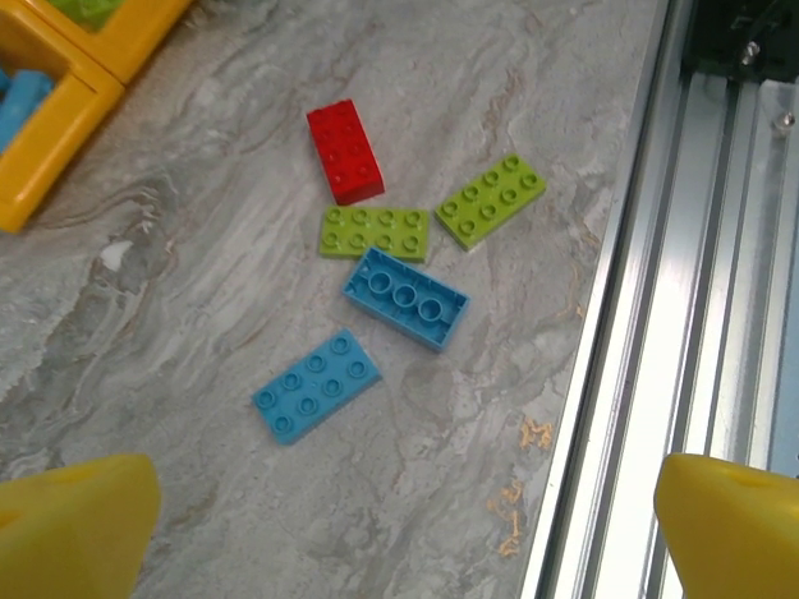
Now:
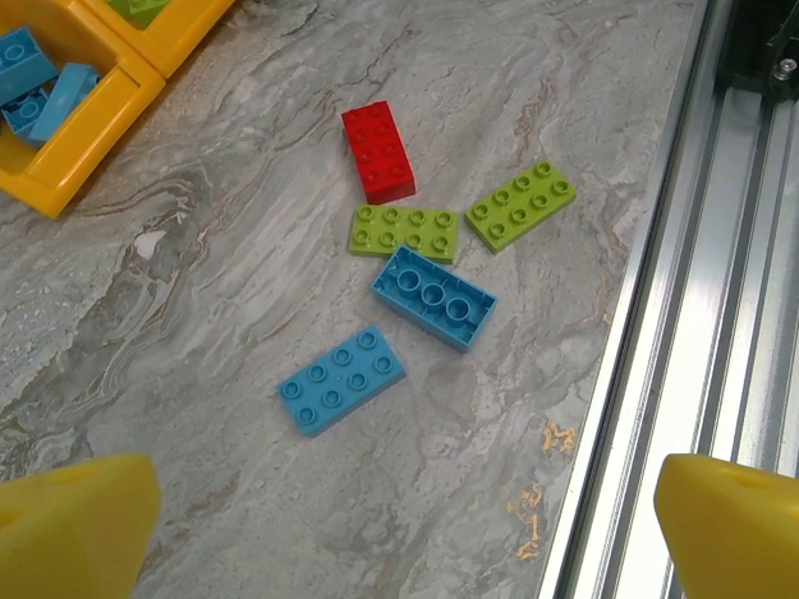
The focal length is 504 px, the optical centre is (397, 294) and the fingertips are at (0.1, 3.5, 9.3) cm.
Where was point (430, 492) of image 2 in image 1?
[410, 494]
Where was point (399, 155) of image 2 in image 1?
[366, 154]
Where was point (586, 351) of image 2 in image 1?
[560, 345]
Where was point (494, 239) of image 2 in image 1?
[464, 236]
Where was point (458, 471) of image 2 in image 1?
[437, 472]
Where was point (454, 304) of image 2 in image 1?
[426, 304]
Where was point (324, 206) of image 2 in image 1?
[292, 209]
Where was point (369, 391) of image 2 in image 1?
[344, 396]
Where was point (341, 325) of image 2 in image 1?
[315, 329]
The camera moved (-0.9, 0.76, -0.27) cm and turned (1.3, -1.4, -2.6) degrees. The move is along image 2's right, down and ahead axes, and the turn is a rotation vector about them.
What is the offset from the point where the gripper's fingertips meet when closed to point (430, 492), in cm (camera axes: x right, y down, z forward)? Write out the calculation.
In image 1: (410, 494)
Lens distortion: small
With the camera's turn undone = (410, 494) rotated by (-1.3, 1.4, 2.6) degrees = (413, 508)
Parallax in x = 413 - 430 = -17 px
Pixels from centre = 413 - 397 = 16 px
Depth = (focal length · move right - pixels from centre · move ahead) / parallax = (504 · (-0.9) - 16 · (-0.27)) / (-17) = (-453.6 - (-4.32)) / (-17) = -449.28 / (-17) = 26.4 cm
Right of the camera = (x - centre x) · depth / focal length = (430 - 397) · 26.4 / 504 = 1.7 cm
Down from the camera = (y - centre y) · depth / focal length = (492 - 294) · 26.4 / 504 = 10.4 cm
From the fingertips = (right, down, depth) - fingertips = (1.7, 10.4, 26.4) - (0.1, 3.5, 9.3) = (1.6, 6.9, 17.1) cm
Between the fingers? no
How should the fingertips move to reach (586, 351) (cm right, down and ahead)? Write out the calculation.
In image 1: (560, 345)
Lens distortion: small
With the camera's turn undone = (560, 345) rotated by (-1.3, 1.4, 2.6) degrees = (571, 365)
Parallax in x = 571 - 586 = -15 px
Pixels from centre = 571 - 397 = 174 px
Depth = (focal length · move right - pixels from centre · move ahead) / parallax = (504 · (-0.9) - 174 · (-0.27)) / (-15) = (-453.6 - (-46.98)) / (-15) = -406.62 / (-15) = 27.1 cm
Right of the camera = (x - centre x) · depth / focal length = (586 - 397) · 27.1 / 504 = 10.2 cm
Down from the camera = (y - centre y) · depth / focal length = (351 - 294) · 27.1 / 504 = 3.1 cm
From the fingertips = (right, down, depth) - fingertips = (10.2, 3.1, 27.1) - (0.1, 3.5, 9.3) = (10.1, -0.4, 17.8) cm
Between the fingers? no
